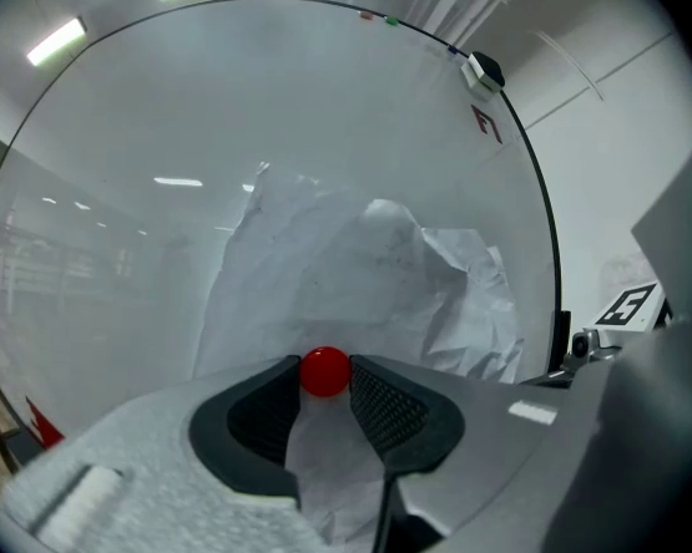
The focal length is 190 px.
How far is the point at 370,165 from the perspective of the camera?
5.06 inches

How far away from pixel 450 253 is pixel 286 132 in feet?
0.498

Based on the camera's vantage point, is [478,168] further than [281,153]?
Yes

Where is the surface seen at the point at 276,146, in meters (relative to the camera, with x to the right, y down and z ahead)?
(-0.048, -0.093, 0.111)

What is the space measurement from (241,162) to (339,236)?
8.6cm

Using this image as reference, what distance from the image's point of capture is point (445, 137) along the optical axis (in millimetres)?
158

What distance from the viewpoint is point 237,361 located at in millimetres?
93

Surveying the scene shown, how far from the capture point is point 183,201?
0.300 feet

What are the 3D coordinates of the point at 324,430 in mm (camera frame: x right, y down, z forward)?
(-11, 99, 102)

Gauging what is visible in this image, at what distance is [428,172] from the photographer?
0.470 ft

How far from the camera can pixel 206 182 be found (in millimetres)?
96

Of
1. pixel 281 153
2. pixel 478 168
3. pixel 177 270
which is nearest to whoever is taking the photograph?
pixel 177 270

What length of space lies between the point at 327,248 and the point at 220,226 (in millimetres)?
68

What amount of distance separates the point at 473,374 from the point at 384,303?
0.288ft

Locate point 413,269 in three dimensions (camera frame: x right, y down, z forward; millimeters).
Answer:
(45, -4, 123)

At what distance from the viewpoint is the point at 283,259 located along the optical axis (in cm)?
10.4

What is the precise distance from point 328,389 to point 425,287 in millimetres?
91

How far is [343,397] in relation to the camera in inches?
4.21

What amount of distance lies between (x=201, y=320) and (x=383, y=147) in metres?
0.180

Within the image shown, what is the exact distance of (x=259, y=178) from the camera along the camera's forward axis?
0.106 metres

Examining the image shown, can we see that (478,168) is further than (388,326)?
Yes

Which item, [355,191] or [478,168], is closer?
[355,191]

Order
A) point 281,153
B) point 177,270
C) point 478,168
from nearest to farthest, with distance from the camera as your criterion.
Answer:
1. point 177,270
2. point 281,153
3. point 478,168
